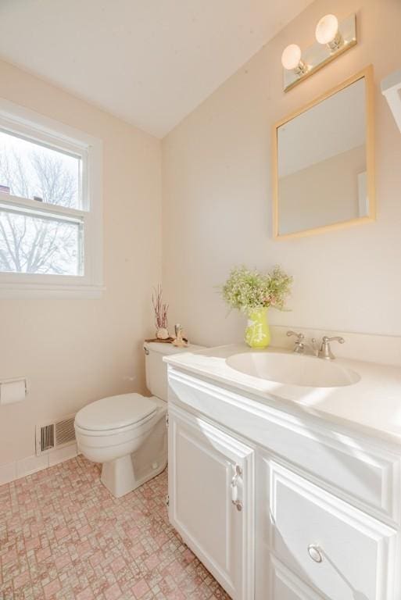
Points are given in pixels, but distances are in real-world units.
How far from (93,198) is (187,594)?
2.13 m

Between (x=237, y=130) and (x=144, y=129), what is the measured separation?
94 cm

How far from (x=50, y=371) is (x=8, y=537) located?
31.2 inches

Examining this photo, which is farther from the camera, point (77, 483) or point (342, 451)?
point (77, 483)

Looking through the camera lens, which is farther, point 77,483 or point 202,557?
point 77,483

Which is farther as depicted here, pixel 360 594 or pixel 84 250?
pixel 84 250

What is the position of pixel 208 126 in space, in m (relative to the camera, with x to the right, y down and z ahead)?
(0.05, -1.19, 1.72)

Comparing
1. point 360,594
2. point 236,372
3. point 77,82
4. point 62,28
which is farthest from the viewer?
point 77,82

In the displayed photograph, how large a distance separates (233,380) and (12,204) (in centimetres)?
168

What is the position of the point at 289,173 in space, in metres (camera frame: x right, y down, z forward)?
(0.44, -0.63, 1.24)

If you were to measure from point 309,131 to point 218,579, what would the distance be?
5.97 ft

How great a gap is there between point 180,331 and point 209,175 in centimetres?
108

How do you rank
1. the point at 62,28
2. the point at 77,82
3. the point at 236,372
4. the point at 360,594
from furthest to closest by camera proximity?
the point at 77,82 > the point at 62,28 > the point at 236,372 > the point at 360,594

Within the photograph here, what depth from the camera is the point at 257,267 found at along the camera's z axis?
141cm

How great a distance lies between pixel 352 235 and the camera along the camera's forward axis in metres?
1.04

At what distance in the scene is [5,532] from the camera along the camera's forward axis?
1155 mm

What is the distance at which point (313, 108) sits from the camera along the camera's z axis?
44.9 inches

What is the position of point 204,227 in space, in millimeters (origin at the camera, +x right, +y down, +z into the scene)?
(27, -507, 1760)

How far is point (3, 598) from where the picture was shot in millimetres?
898

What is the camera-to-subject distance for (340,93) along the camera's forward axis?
1.04 m

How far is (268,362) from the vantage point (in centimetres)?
113

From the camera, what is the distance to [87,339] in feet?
5.84

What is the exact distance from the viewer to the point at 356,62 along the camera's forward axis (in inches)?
40.0
